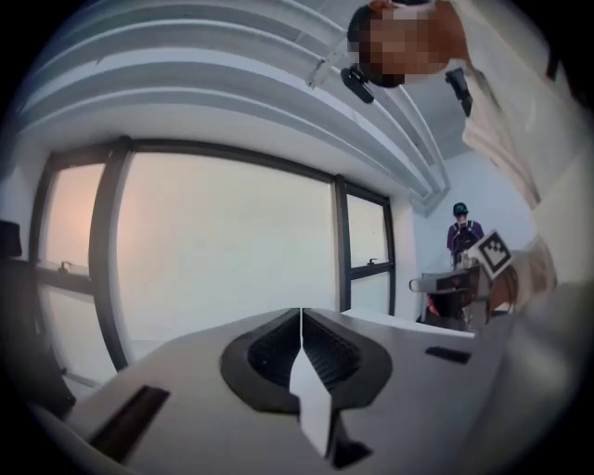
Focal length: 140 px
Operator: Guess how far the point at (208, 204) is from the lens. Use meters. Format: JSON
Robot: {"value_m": 0.808}
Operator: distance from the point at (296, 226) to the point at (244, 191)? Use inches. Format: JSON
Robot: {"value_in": 18.5}
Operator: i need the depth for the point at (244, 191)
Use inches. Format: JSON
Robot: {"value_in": 36.6}
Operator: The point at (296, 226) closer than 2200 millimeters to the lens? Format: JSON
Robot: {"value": true}
